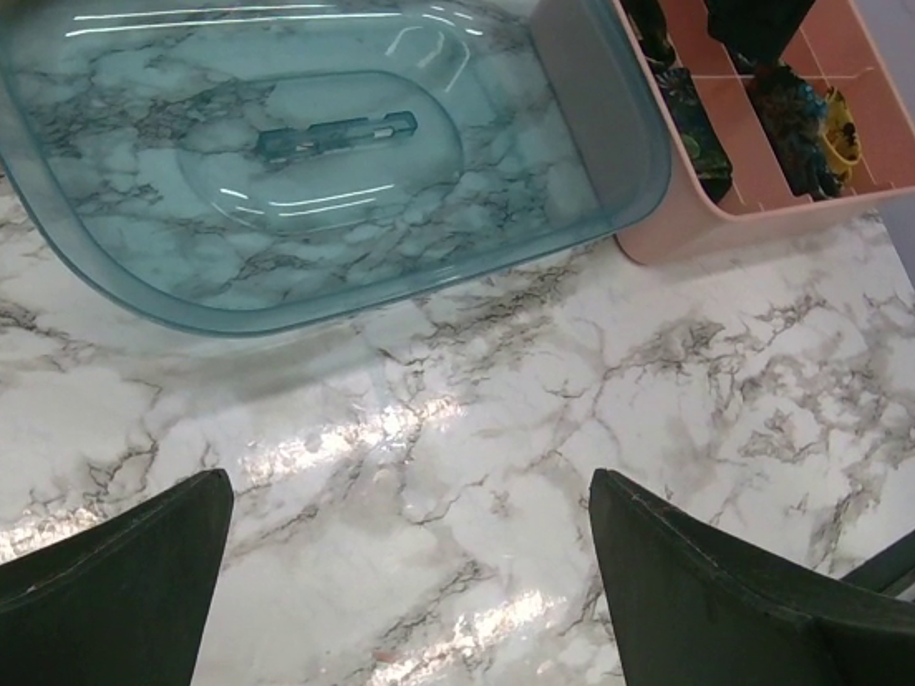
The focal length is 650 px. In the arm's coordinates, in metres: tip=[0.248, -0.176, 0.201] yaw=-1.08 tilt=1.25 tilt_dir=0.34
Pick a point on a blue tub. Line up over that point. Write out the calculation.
Blue tub: at (595, 149)
Spot straight below the gripper: (257, 563)
Error right in the image ≈ 0.202 m
Error up in the image ≈ 0.290 m
Image right, in the arm's axes = (cos(yaw), sin(yaw)) = (cos(-1.08), sin(-1.08)) = (0.471, -0.882)
Image up, in the arm's axes = (-sin(yaw), cos(yaw)) = (0.882, 0.471)
Move = error right * image right + error up * image up = 0.202 * (0.471, -0.882) + 0.290 * (0.882, 0.471) = (0.351, -0.042) m
New position = tip + move = (0.248, -0.176) + (0.351, -0.042) = (0.599, -0.218) m
Length of the move = sqrt(0.351^2 + (-0.042)^2) = 0.354 m
Lined up already (within 0.02 m)? 0.354 >= 0.02, so no
